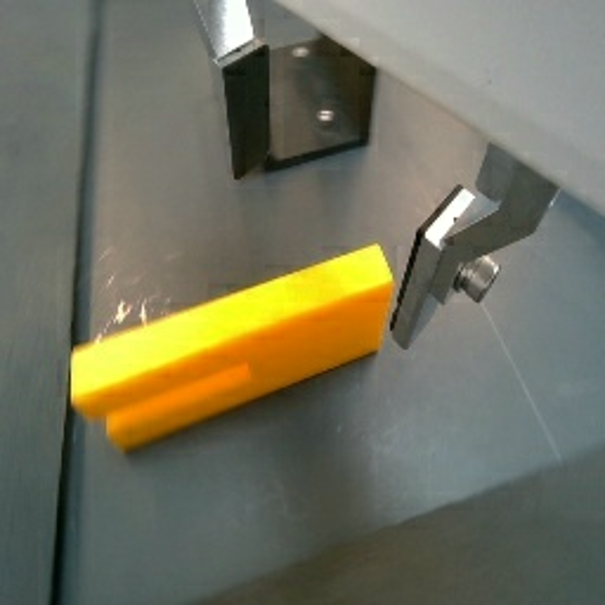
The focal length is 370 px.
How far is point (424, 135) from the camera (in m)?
0.302
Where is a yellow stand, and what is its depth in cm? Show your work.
Pixel: (152, 381)
Edge pixels: (76, 407), (389, 299)
Apparent size = √((389 − 76)² + (407 − 299)²) = 331 px
Real size ≈ 14.9 cm
Depth = focal length × real size ÷ apparent size = 370 × 14.9 ÷ 331 = 16.7 cm
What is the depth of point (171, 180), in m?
0.290
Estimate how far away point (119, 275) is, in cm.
25.2
